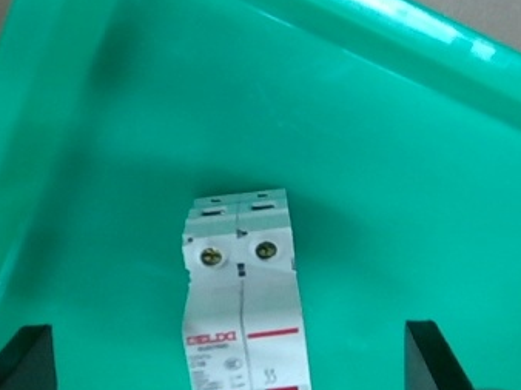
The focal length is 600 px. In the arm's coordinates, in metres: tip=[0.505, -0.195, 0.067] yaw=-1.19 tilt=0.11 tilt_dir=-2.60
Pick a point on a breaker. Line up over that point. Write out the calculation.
Breaker: pixel (247, 326)
Where the gripper would land: (230, 315)
Error right in the picture ≈ 0.005 m
Error up in the picture ≈ -0.003 m
Picture right, in the arm's axes = (cos(yaw), sin(yaw)) = (cos(-1.19), sin(-1.19)) = (0.372, -0.928)
Picture up, in the arm's axes = (-sin(yaw), cos(yaw)) = (0.928, 0.372)
Move = error right · picture right + error up · picture up = 0.005 · (0.372, -0.928) + (-0.003) · (0.928, 0.372) = (-0.001, -0.006) m
New position = tip + move = (0.505, -0.195) + (-0.001, -0.006) = (0.504, -0.201) m
Length of the move = √((-0.001)² + (-0.006)²) = 0.006 m
Lined up before the move (within 0.02 m)? 0.006 < 0.02, so yes
